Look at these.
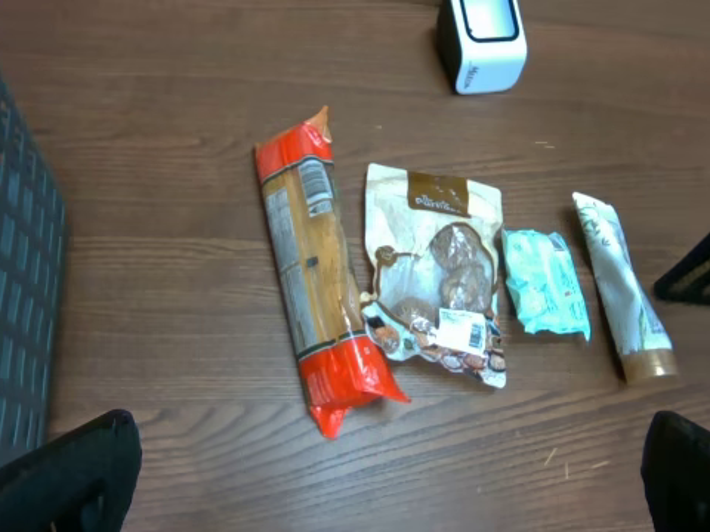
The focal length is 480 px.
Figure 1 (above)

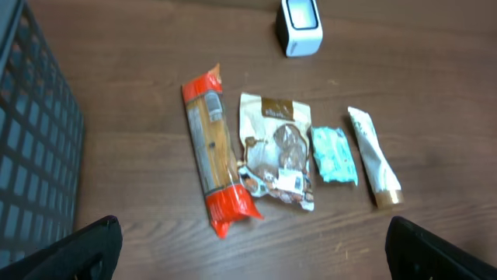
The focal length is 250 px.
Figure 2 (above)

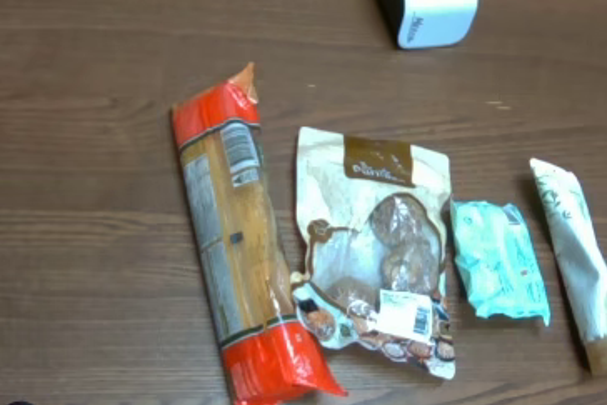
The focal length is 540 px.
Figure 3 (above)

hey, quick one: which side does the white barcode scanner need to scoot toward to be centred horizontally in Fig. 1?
left
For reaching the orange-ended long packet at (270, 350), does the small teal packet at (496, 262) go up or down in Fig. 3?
down
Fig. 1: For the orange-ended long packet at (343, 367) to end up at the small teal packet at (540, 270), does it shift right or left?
right
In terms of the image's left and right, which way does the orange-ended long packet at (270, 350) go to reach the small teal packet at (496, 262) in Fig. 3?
right
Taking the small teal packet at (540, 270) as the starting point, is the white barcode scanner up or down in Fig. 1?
up
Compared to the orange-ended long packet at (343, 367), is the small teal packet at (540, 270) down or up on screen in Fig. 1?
up
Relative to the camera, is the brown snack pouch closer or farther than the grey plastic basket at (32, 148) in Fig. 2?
farther
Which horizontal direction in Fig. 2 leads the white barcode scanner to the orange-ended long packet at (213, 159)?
left
